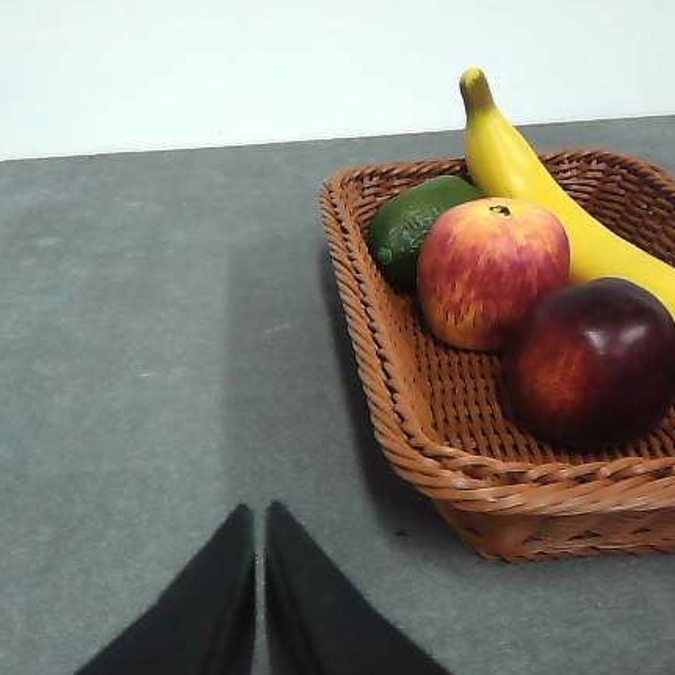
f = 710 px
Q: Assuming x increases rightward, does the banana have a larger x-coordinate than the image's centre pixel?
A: yes
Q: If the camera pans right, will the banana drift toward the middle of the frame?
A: yes
